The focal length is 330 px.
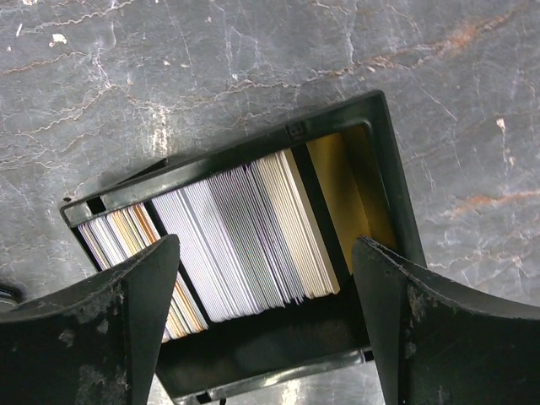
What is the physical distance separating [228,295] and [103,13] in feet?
0.58

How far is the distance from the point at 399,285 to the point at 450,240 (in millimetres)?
151

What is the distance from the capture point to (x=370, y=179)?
14.6 centimetres

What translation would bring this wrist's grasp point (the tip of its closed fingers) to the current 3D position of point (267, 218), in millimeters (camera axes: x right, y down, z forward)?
(2, -10, 23)

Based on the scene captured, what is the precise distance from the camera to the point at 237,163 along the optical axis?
5.33 inches

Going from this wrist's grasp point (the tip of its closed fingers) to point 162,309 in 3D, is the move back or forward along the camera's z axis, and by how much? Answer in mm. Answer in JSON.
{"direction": "back", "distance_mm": 23}

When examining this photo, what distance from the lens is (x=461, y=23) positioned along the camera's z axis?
0.596 feet

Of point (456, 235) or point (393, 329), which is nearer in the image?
point (393, 329)

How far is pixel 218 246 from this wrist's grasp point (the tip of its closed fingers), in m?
0.04

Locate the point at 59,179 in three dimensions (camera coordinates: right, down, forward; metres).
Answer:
(-0.140, -0.016, 0.220)

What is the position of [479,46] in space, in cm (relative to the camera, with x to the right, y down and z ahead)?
(11.9, -8.9, 18.5)

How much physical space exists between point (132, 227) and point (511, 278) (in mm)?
251

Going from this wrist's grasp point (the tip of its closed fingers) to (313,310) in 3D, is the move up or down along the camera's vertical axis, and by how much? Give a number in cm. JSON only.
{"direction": "down", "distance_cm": 4.2}

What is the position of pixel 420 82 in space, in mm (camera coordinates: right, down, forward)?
(89, -71, 192)

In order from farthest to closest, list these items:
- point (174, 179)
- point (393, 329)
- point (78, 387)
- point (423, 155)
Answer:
point (423, 155)
point (174, 179)
point (393, 329)
point (78, 387)

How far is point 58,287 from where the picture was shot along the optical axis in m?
0.25

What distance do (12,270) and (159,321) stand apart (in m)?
0.19

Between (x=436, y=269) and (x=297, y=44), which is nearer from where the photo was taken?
(x=297, y=44)

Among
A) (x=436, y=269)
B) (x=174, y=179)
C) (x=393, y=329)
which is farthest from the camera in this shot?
(x=436, y=269)

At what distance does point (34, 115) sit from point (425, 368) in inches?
9.68

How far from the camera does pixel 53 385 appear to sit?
0.212 ft

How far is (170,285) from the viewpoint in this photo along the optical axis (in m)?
0.14

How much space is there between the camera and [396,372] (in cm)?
10.1

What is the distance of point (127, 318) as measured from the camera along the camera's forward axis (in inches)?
3.76

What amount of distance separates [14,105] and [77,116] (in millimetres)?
40

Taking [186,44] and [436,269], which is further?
[436,269]

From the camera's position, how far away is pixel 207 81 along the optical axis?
0.646 ft
